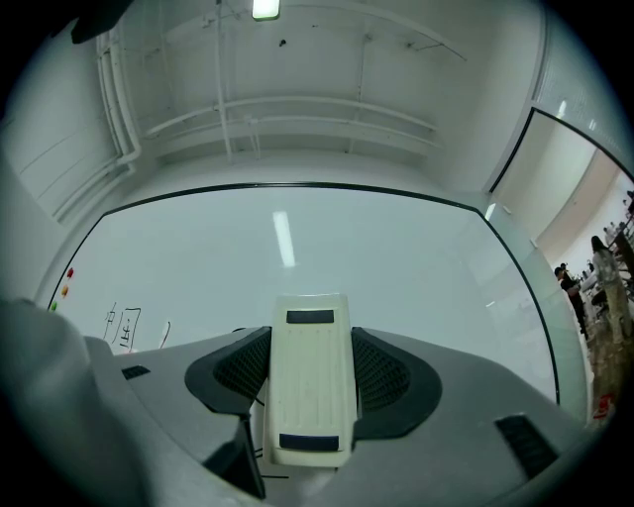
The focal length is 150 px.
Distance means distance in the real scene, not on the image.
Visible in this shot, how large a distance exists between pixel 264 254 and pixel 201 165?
6.483 feet

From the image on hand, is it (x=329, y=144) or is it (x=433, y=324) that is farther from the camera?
(x=329, y=144)

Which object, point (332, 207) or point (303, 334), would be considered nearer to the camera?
point (303, 334)

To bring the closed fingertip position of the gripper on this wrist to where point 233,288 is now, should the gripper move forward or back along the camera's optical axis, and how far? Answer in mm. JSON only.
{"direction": "forward", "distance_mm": 29}

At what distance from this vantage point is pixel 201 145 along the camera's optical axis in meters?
1.394

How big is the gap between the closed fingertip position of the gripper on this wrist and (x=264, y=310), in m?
0.043

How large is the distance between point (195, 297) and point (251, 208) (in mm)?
149

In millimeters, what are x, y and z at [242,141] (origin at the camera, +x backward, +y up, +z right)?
(-1513, 1443, -925)

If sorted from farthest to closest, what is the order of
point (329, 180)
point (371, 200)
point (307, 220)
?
point (329, 180), point (371, 200), point (307, 220)

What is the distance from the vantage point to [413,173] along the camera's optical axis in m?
1.569

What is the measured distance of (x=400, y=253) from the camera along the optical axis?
0.572 ft

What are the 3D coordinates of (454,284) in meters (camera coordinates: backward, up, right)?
(-0.147, -0.037, 0.175)

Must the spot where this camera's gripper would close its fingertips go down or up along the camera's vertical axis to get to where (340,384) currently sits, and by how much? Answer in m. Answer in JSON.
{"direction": "down", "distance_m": 0.031}

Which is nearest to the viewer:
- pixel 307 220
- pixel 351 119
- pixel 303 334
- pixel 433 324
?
pixel 303 334

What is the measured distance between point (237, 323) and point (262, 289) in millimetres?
38

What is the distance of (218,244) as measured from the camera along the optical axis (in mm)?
171

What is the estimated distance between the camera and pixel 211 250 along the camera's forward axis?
0.164 m

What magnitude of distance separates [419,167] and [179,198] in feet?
8.193

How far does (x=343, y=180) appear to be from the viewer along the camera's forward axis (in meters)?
1.173

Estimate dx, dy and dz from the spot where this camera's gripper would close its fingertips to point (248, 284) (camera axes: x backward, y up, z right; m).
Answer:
(-0.033, 0.024, -0.060)

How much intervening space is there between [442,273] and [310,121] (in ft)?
5.932

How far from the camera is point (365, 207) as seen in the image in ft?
0.758

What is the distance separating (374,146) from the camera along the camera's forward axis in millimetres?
1600

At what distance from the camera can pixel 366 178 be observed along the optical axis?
1.251 metres

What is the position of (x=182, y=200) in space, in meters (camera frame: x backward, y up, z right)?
(-0.237, 0.112, -0.271)

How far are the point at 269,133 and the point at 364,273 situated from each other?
1.921 meters
